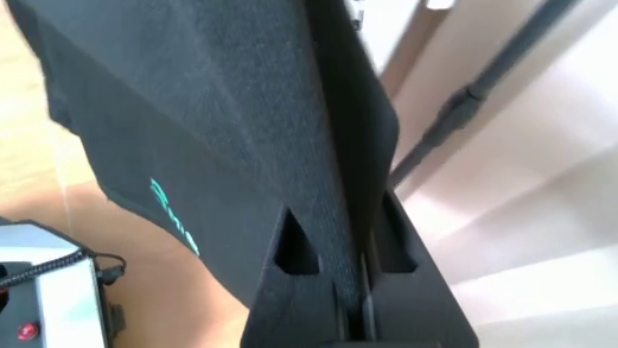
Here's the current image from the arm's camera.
<question>What is the distance between the camera and the spot at pixel (164, 258), in m? Format: JSON</question>
<answer>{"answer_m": 1.035}</answer>
<question>What is the distance between the camera and the spot at pixel (190, 283), in m? Format: JSON</question>
<answer>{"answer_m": 1.025}</answer>
<question>What is the distance between the camera and the spot at pixel (53, 299), in m? Format: JSON</question>
<answer>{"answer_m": 0.734}</answer>
<question>What is the distance between the camera and the spot at pixel (452, 200), in m? Format: JSON</question>
<answer>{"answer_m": 0.833}</answer>
<question>What is the distance between the camera and the spot at pixel (11, 88), in m? Format: JSON</question>
<answer>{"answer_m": 1.133}</answer>
<question>What is the distance between the camera and the spot at pixel (399, 55), in m? Format: JSON</question>
<answer>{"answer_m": 0.860}</answer>
<question>Depth estimate for the spot at pixel (482, 10), please. (Unit: m) Format: JSON</question>
<answer>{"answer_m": 0.631}</answer>
<question>Distance of the spot at pixel (399, 55) relative to the spot at pixel (190, 283), in m? Format: JSON</question>
<answer>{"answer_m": 0.780}</answer>
